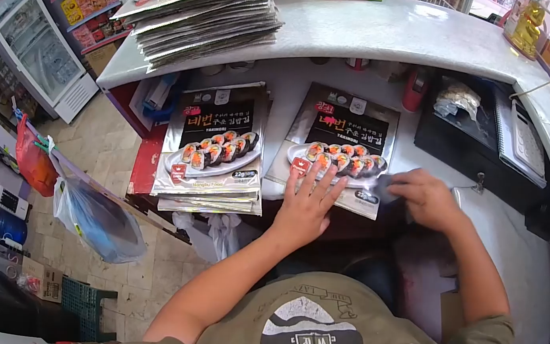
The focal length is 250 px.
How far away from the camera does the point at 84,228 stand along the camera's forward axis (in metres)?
0.349

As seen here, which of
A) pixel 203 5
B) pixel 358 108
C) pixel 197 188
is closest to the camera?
pixel 203 5

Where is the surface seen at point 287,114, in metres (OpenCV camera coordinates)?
(0.025, -0.121, 0.504)

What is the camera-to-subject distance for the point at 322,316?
28.9 cm

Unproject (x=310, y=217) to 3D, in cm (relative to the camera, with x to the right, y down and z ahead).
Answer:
(5.9, 7.5, 40.4)

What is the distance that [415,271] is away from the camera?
688mm

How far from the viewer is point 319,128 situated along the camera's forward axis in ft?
1.582

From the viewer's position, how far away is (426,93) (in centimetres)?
45.0

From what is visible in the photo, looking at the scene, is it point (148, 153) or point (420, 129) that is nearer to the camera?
point (420, 129)

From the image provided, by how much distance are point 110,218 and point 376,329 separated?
511mm

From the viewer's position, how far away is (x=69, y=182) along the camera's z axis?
1.180 ft

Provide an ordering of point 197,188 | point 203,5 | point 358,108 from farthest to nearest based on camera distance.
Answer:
point 358,108
point 197,188
point 203,5

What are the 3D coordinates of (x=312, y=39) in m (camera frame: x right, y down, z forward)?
(0.056, -0.200, 0.329)

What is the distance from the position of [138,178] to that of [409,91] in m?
0.634

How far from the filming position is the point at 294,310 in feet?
0.973

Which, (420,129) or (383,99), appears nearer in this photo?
(420,129)

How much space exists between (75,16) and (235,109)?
91.49 inches

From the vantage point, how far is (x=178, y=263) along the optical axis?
1.274 m

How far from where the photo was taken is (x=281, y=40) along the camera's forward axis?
331 mm

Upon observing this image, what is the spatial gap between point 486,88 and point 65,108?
3.194 m

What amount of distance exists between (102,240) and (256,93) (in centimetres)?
44.0

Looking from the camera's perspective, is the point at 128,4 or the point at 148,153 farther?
the point at 148,153

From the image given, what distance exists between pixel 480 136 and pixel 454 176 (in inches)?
4.35
